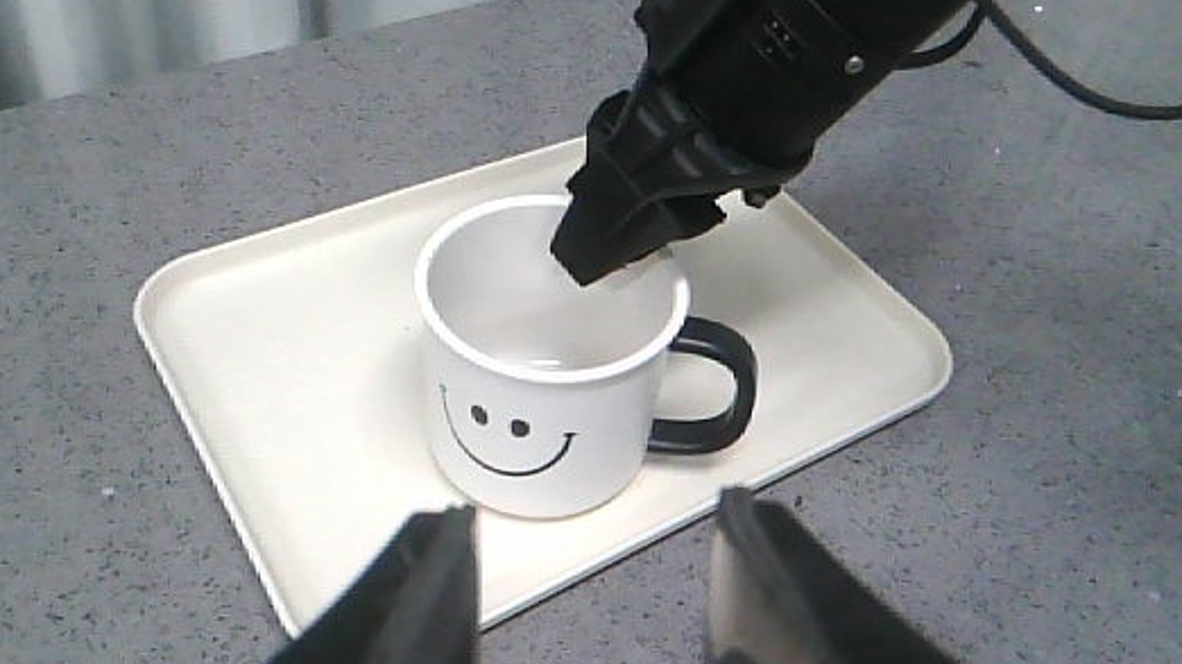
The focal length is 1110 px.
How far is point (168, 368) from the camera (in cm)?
44.2
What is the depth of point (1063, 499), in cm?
45.2
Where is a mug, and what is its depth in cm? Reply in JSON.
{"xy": [510, 336], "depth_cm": 45.1}
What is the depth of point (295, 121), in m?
0.581
